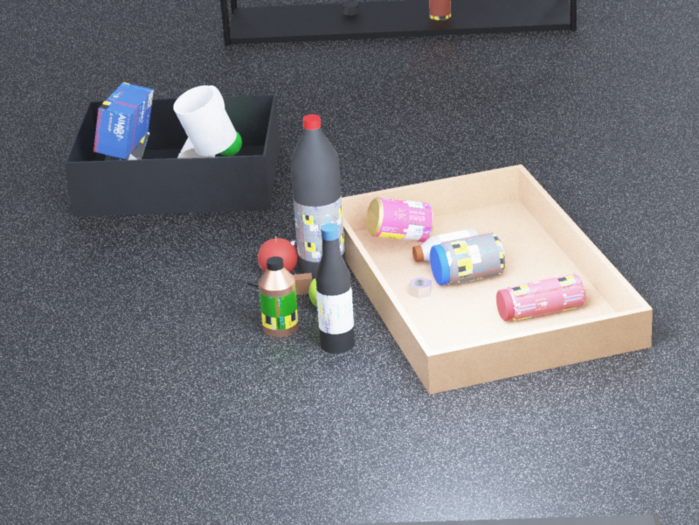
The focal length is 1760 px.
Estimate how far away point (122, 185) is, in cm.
351.6
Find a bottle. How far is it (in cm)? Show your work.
Pixel: (314, 193)
Opposite edges: (293, 198), (340, 195)
Span in the image = √((340 − 293)² + (198 − 195)²) = 47 px
True span ≈ 8.6 cm
Distance from the camera = focal length × true span ÷ span in the image = 1760 × 8.6 ÷ 47 = 322.0 cm
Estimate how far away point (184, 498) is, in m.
2.706
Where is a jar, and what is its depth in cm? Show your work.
Pixel: (467, 259)
Opposite edges: (430, 266), (503, 252)
Span in the image = √((503 − 430)² + (266 − 252)²) = 74 px
True span ≈ 13.5 cm
Distance from the camera = focal length × true span ÷ span in the image = 1760 × 13.5 ÷ 74 = 321.1 cm
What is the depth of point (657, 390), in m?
2.891
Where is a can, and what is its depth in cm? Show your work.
Pixel: (399, 220)
Opposite edges: (366, 215), (434, 223)
Span in the image = √((434 − 366)² + (223 − 215)²) = 68 px
True span ≈ 12.7 cm
Distance from the camera = focal length × true span ÷ span in the image = 1760 × 12.7 ÷ 68 = 328.7 cm
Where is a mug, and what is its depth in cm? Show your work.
Pixel: (205, 120)
Opposite edges: (191, 89), (221, 150)
Span in the image = √((221 − 191)² + (150 − 89)²) = 68 px
True span ≈ 14.1 cm
Distance from the camera = focal length × true span ÷ span in the image = 1760 × 14.1 ÷ 68 = 364.9 cm
